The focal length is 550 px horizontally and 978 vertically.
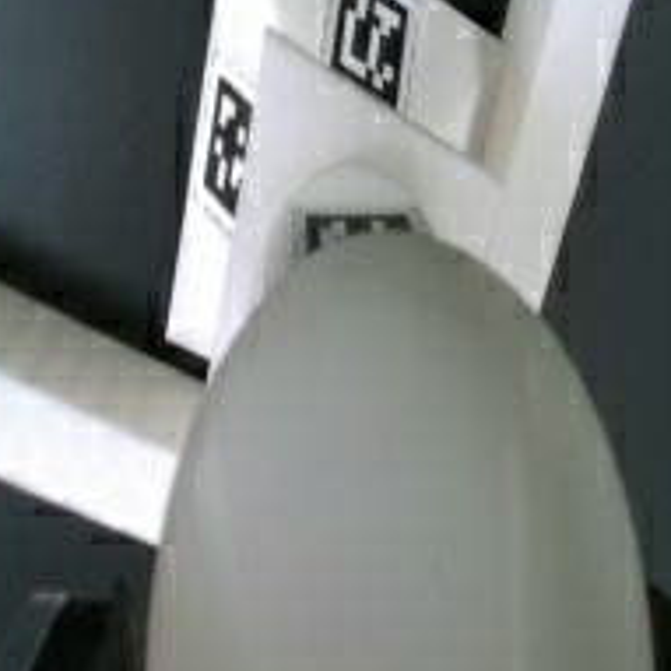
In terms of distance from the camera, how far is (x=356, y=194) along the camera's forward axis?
0.361 ft

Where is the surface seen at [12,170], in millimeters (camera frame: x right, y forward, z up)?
(-101, 176, 29)

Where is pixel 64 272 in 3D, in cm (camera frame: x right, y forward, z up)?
(-8.8, 18.5, 1.2)

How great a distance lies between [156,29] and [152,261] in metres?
0.042

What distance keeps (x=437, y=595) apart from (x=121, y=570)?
0.191 meters

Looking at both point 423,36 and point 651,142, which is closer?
point 423,36

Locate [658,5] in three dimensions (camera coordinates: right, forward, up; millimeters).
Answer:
(105, 178, 60)

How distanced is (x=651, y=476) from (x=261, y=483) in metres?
0.215

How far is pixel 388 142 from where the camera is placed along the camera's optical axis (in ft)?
0.381

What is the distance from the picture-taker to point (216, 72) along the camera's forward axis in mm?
161

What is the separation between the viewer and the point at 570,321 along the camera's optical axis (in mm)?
202

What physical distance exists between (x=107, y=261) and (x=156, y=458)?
1.73 inches

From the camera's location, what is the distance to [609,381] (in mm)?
209

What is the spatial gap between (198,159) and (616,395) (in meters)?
0.160

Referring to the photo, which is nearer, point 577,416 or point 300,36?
point 577,416

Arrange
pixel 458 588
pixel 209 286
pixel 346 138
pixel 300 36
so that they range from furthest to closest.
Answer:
pixel 209 286 > pixel 300 36 > pixel 346 138 > pixel 458 588

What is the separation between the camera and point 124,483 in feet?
0.553

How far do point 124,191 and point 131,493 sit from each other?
0.054 meters

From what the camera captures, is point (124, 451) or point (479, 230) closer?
point (479, 230)

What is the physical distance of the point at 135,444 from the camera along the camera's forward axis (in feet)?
0.545

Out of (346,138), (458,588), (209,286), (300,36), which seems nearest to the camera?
(458,588)

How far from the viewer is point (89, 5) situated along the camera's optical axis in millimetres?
167

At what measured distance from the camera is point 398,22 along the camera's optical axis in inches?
6.23
